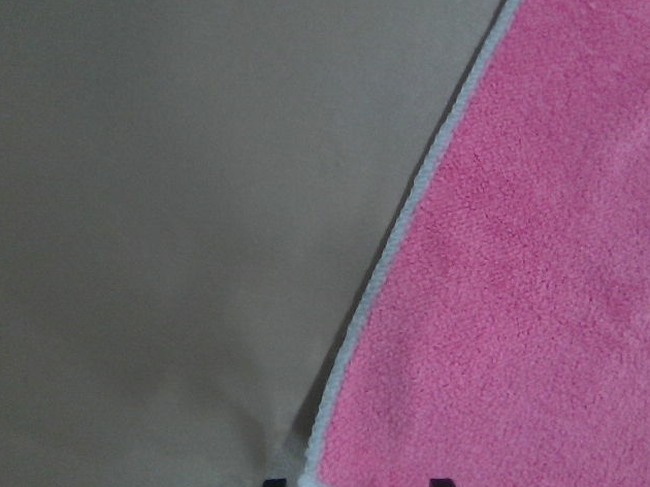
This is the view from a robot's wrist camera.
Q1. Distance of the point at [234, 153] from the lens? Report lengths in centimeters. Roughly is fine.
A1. Depth: 16 centimeters.

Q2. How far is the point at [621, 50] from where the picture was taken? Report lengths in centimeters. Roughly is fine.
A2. Close to 20 centimeters.

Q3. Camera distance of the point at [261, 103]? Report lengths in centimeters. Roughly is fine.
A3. Approximately 17 centimeters.

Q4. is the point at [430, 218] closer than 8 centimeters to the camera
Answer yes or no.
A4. No

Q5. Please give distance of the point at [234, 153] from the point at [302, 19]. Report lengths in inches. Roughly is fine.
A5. Roughly 2 inches.

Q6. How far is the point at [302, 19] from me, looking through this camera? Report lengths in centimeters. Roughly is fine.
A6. Its depth is about 17 centimeters.

